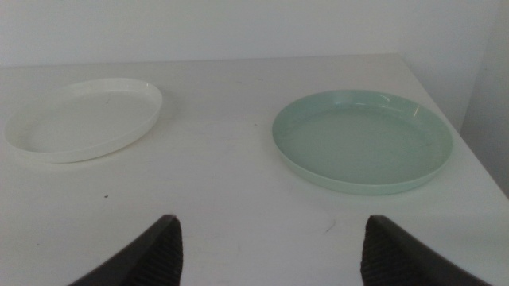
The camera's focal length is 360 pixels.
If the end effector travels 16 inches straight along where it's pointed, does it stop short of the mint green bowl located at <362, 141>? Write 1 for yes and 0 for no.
0

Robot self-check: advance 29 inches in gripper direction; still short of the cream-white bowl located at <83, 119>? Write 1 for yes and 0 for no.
0

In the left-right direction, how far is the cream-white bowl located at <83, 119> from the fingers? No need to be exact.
9 inches left

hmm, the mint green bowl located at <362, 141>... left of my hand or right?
right

